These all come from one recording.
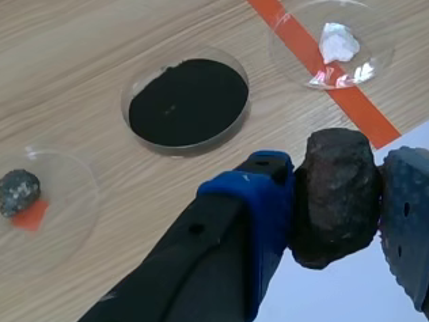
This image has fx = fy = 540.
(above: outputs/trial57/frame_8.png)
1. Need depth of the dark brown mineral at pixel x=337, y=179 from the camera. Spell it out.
Thirteen centimetres
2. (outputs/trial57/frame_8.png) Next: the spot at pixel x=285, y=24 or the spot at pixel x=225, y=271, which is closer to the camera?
The spot at pixel x=225, y=271
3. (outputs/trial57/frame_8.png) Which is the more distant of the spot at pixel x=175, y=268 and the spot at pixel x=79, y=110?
The spot at pixel x=79, y=110
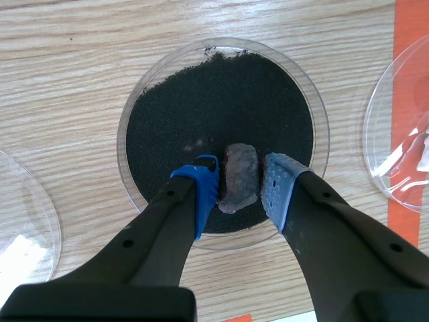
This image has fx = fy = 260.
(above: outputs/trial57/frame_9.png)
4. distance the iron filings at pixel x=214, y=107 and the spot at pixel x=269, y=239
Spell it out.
Seven centimetres
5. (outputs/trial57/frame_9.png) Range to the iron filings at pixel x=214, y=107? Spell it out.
Twelve centimetres
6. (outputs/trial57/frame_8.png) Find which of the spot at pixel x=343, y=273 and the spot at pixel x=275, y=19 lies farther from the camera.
The spot at pixel x=275, y=19
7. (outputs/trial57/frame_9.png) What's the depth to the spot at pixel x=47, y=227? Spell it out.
Twelve centimetres
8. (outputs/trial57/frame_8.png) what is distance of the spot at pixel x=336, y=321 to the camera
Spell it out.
Twenty-eight centimetres
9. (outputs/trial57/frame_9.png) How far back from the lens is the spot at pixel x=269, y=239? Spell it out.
Fourteen centimetres
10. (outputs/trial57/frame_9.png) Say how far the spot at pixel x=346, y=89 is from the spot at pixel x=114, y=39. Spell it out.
Eleven centimetres
